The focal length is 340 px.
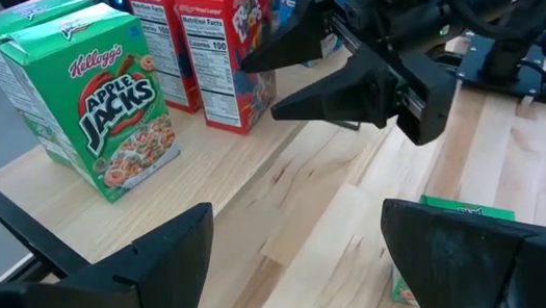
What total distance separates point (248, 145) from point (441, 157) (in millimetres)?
328

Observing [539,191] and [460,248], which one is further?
[539,191]

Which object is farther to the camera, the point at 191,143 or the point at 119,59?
the point at 191,143

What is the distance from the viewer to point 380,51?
241mm

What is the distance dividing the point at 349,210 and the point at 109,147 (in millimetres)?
300

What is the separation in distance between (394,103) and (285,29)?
4.36 inches

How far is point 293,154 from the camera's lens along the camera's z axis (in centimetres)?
51.1

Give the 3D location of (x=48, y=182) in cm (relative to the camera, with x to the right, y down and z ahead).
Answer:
(-18.9, 2.4, 27.6)

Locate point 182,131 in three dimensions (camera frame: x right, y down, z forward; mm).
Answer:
(-87, -21, 321)

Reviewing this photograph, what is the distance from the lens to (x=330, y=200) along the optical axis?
446 mm

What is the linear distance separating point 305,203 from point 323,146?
116mm

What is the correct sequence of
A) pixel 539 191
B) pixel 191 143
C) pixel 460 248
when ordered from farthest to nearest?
pixel 539 191
pixel 191 143
pixel 460 248

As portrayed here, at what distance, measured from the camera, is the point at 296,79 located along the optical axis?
376mm

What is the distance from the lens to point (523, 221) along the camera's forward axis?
40.9 centimetres

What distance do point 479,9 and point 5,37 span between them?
317 millimetres

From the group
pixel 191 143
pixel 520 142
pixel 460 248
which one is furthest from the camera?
pixel 520 142

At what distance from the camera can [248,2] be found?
26.2cm

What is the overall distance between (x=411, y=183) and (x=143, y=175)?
34.9 cm

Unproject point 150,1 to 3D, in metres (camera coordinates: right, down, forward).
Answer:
(-0.098, -0.121, 0.266)

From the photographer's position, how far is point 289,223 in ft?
1.383

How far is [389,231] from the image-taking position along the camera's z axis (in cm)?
10.1

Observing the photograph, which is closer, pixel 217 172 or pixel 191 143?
pixel 217 172

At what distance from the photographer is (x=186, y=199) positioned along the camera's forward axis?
0.856ft
